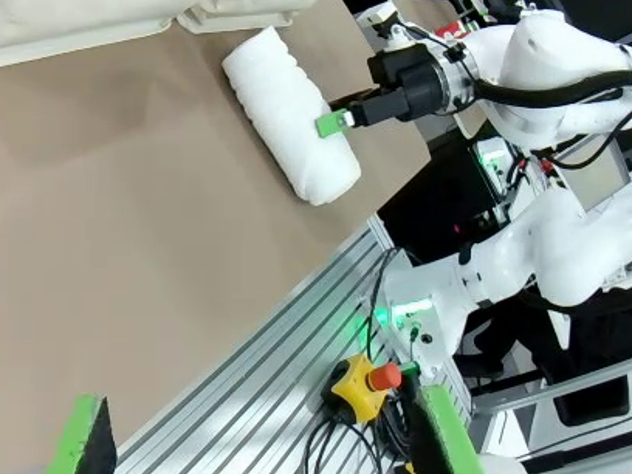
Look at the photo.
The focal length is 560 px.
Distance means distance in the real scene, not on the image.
What distance separates point x=124, y=361 from point x=392, y=185? Answer: 0.603 meters.
farther from camera: point x=24, y=109 or point x=525, y=44? Answer: Point x=525, y=44.
which of point x=124, y=361 and point x=502, y=81 does the camera see from farther away Answer: Point x=502, y=81.
Find the distance between point x=392, y=185 and the camera. Answer: 0.912 meters.
